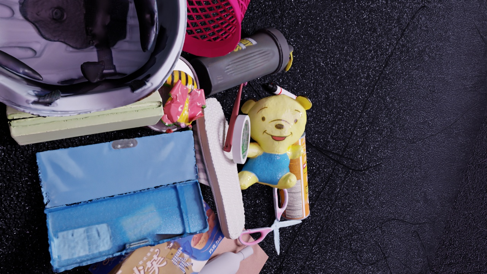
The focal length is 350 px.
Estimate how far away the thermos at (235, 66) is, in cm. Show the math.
Opposite edges: (198, 78), (292, 47)
Actual size across the line of sight ≈ 19.4 cm
Apparent size = sqrt((292 - 198)^2 + (78 - 47)^2) = 99 px
Distance = focal length * actual size / apparent size = 350 * 19.4 / 99 = 68.6 cm
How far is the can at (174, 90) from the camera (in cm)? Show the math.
Opposite edges: (184, 58), (160, 132)
Actual size across the line of sight ≈ 13.0 cm
Apparent size = sqrt((184 - 160)^2 + (132 - 58)^2) = 78 px
Distance = focal length * actual size / apparent size = 350 * 13.0 / 78 = 58.3 cm
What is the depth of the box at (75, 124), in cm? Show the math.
Opposite edges: (8, 126), (163, 110)
Actual size across the line of sight ≈ 20.9 cm
Apparent size = sqrt((163 - 8)^2 + (126 - 110)^2) = 156 px
Distance = focal length * actual size / apparent size = 350 * 20.9 / 156 = 46.9 cm
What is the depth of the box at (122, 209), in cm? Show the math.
Opposite edges: (44, 212), (200, 188)
Actual size across the line of sight ≈ 24.2 cm
Apparent size = sqrt((200 - 44)^2 + (212 - 188)^2) = 158 px
Distance = focal length * actual size / apparent size = 350 * 24.2 / 158 = 53.6 cm
